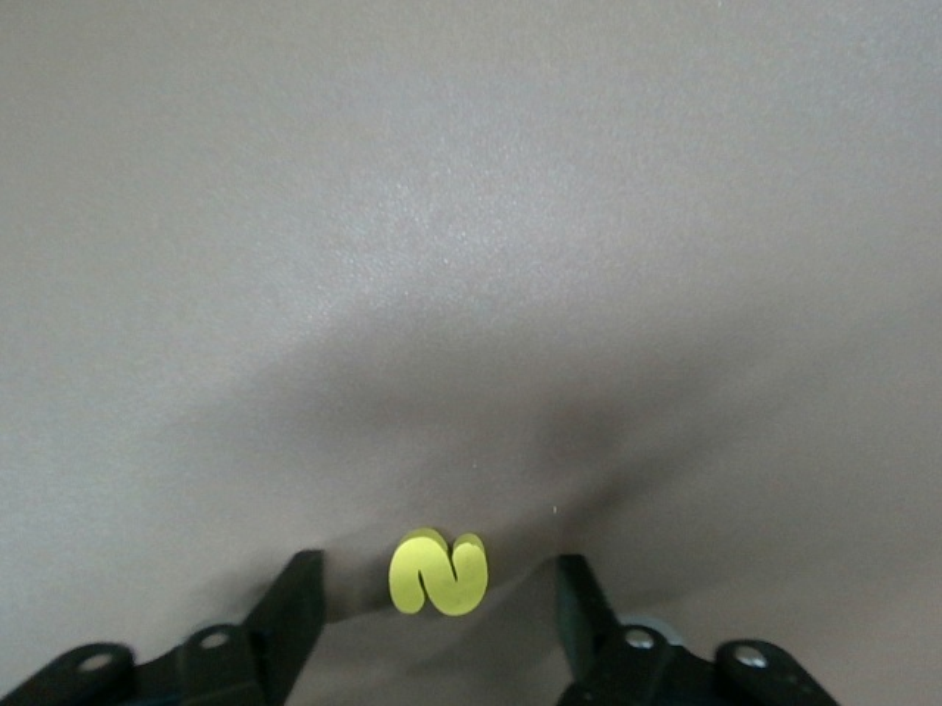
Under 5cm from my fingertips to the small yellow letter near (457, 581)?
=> Yes.
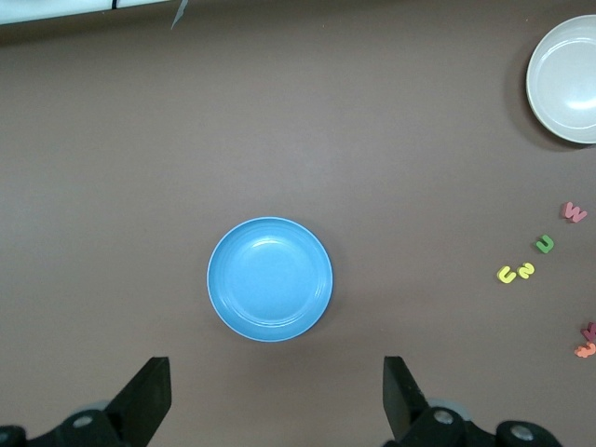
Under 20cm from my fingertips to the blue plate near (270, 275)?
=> No.
